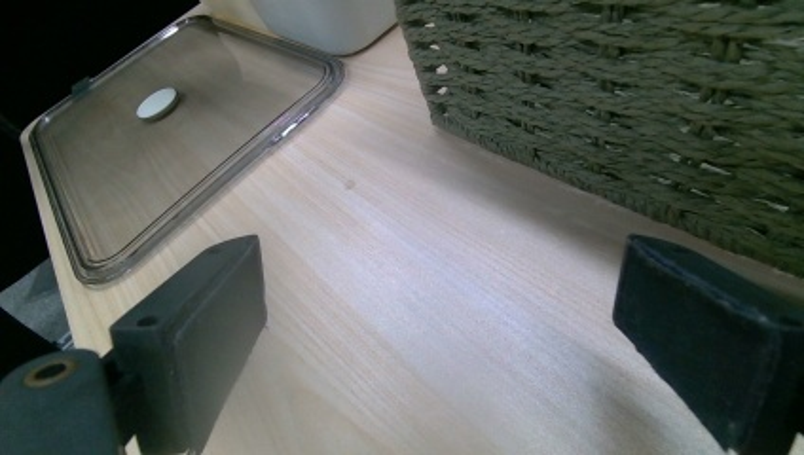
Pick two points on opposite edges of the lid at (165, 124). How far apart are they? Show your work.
Actual span ≈ 20.3 cm
Endpoints: (57, 217), (267, 38)
Apparent span = sqrt((267 - 57)^2 + (217 - 38)^2) = 276 px
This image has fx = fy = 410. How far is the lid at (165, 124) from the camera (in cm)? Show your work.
Depth = focal length * actual span / apparent span = 410 * 20.3 / 276 = 30.2 cm
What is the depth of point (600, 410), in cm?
11.6
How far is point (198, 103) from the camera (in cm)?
31.5
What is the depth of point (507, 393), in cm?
12.7
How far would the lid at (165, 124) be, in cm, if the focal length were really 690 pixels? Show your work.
Depth = focal length * actual span / apparent span = 690 * 20.3 / 276 = 50.8 cm
